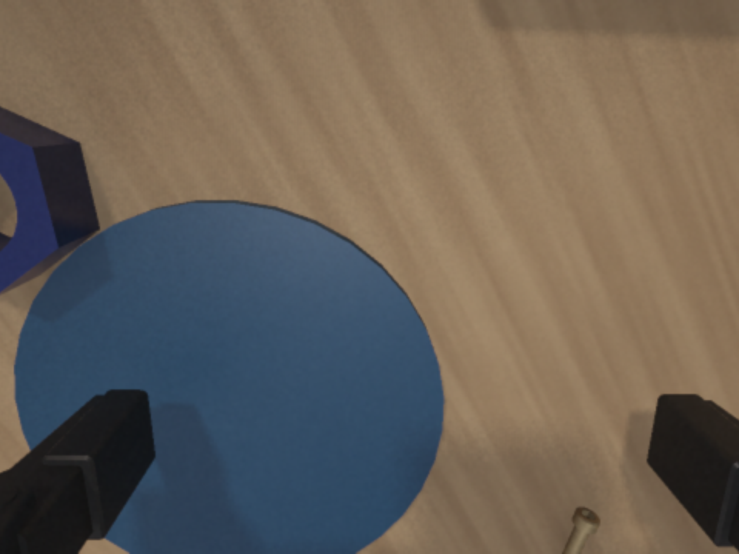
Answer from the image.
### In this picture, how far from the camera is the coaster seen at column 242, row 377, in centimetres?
12.1 centimetres.

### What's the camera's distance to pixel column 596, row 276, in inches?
4.7 inches.

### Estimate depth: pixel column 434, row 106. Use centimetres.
10.8 centimetres.

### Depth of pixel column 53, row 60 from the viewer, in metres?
0.104 metres.

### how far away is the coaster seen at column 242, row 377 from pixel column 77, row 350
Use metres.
0.038 metres.

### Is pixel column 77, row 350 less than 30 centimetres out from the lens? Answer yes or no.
Yes.

